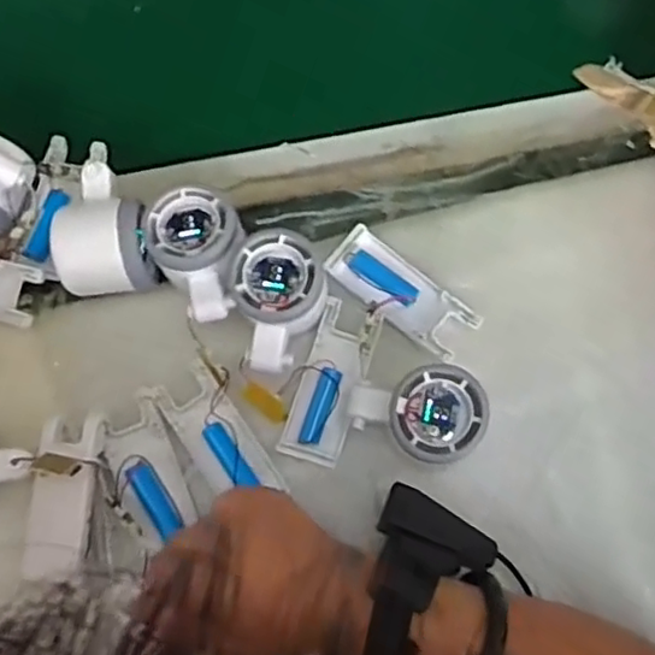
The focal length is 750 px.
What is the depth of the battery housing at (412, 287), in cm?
49.4
